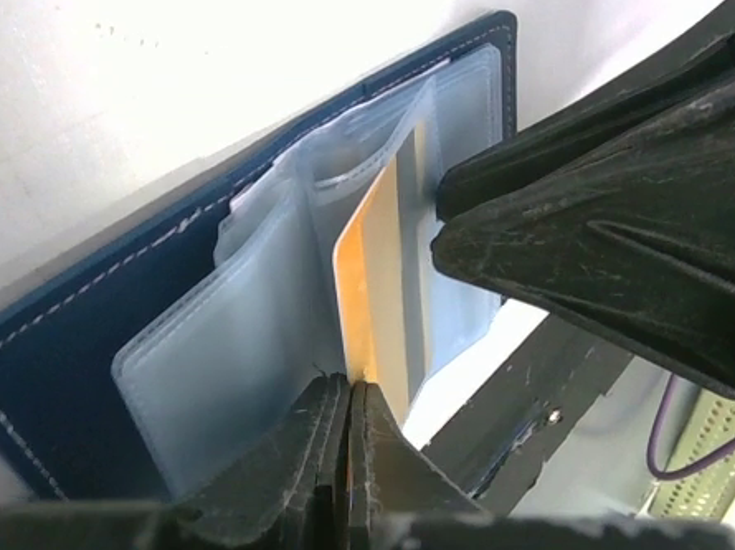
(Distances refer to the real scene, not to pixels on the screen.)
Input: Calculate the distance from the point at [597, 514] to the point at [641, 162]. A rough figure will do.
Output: 51 cm
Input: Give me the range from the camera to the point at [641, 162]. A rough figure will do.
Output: 13 cm
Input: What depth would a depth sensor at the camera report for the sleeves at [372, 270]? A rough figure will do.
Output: 15 cm
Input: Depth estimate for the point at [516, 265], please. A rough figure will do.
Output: 15 cm
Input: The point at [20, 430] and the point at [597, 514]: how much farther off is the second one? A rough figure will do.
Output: 45 cm
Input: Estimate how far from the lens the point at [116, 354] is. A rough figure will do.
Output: 12 cm
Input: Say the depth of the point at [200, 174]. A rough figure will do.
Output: 13 cm
